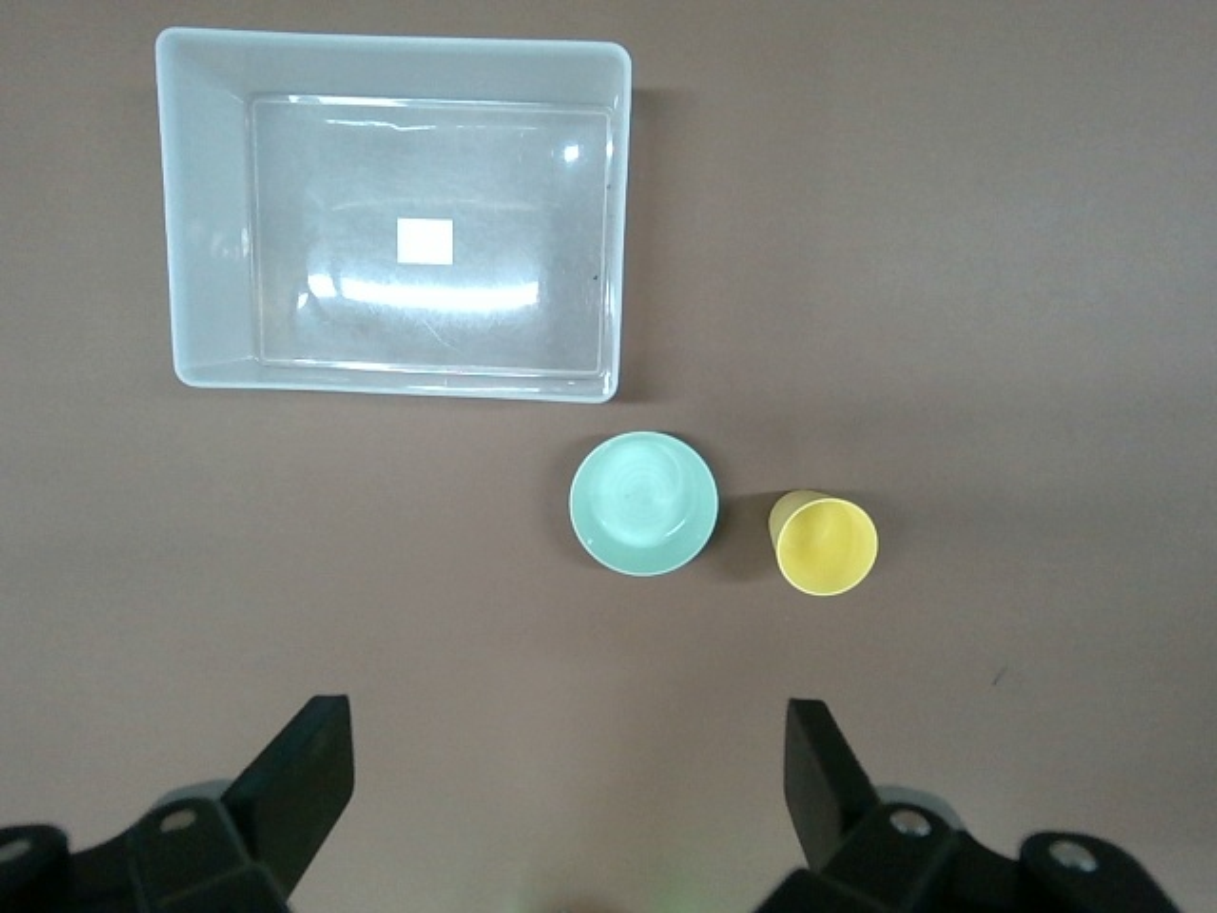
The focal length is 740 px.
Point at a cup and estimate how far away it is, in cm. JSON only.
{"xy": [826, 541], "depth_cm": 60.7}
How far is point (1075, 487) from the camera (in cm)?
63.5
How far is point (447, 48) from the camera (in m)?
0.495
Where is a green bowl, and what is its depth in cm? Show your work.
Pixel: (643, 493)
Edges: (571, 504), (717, 504)
Size in pixels = 717 - 571 = 146 px
Actual size ≈ 12.4 cm
Distance = focal length · actual size / size in pixels = 740 · 12.4 / 146 = 62.8 cm
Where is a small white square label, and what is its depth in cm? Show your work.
Pixel: (424, 238)
Edges: (398, 241), (451, 241)
Size in pixels = 451 - 398 = 53 px
Actual size ≈ 4.4 cm
Distance = focal length · actual size / size in pixels = 740 · 4.4 / 53 = 61.4 cm
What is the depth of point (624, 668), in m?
0.666
